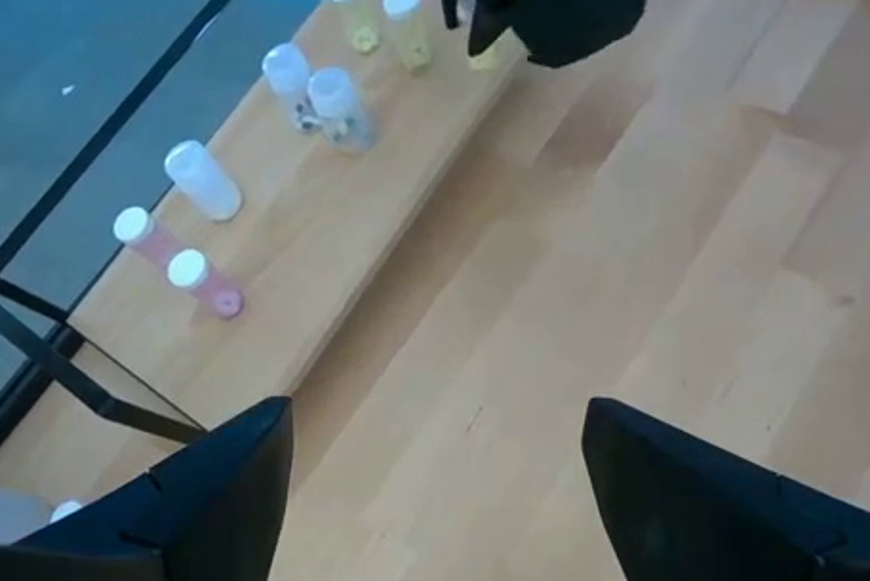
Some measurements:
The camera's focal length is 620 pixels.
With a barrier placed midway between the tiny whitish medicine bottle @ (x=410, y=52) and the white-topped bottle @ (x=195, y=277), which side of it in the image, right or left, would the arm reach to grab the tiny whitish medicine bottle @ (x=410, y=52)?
Right
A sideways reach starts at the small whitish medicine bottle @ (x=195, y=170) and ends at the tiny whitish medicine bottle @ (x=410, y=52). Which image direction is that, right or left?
Right
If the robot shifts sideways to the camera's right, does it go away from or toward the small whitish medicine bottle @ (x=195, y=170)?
Away from
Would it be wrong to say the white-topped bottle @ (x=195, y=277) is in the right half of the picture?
Yes
